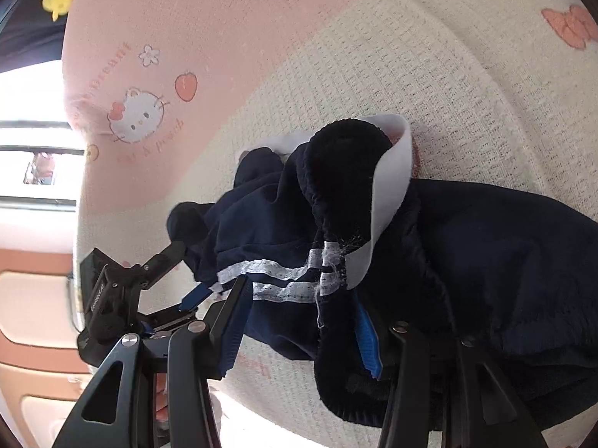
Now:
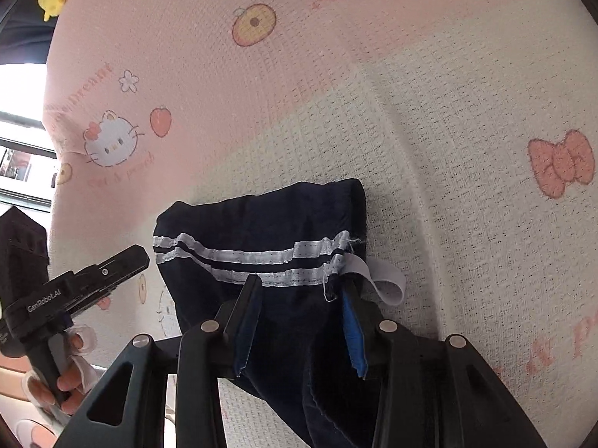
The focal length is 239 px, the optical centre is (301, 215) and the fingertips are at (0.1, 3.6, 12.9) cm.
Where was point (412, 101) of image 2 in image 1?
out of view
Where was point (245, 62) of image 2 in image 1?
[267, 8]
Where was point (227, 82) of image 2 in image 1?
[251, 29]
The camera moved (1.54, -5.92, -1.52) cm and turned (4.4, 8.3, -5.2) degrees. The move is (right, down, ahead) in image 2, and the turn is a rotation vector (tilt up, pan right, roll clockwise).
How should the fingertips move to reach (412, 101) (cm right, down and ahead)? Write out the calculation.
Match in image 1: out of view, so can't triangulate
Estimated depth ≈ 11.9 cm
Right of the camera ≈ 6.6 cm
Down from the camera ≈ -6.8 cm
Offset = (right, down, depth) − fingertips = (6.6, -6.8, 11.9) − (0.1, 3.6, 12.9) = (6.5, -10.4, -1.0) cm
Would the fingertips close on that exact spot? no
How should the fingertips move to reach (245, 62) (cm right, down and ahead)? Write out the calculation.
Match in image 1: (267, 8)
Lens distortion: too large to triangulate
Estimated depth ≈ 23.7 cm
Right of the camera ≈ -6.6 cm
Down from the camera ≈ -18.3 cm
Offset = (right, down, depth) − fingertips = (-6.6, -18.3, 23.7) − (0.1, 3.6, 12.9) = (-6.7, -21.9, 10.8) cm
Would the fingertips close on that exact spot? no
